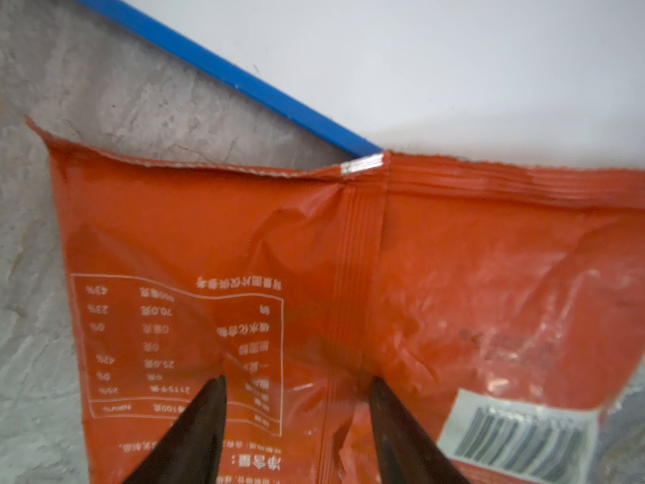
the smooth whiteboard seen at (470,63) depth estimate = 7.6 centimeters
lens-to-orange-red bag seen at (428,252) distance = 9.0 centimeters
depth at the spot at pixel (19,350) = 9.9 centimeters
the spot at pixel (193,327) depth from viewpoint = 9.2 centimeters
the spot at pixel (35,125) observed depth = 8.3 centimeters
